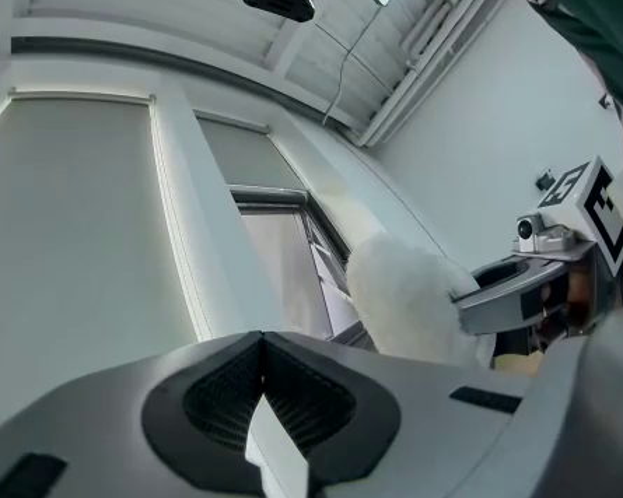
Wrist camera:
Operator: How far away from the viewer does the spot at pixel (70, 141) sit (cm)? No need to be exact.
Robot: 38 centimeters.
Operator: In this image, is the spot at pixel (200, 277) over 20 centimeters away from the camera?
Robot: Yes.
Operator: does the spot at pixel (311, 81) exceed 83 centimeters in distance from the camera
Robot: Yes.
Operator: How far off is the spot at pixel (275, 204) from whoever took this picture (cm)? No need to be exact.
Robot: 108 centimeters.
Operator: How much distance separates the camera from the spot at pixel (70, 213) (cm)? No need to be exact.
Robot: 32 centimeters.
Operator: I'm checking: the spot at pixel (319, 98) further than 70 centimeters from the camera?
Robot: Yes.
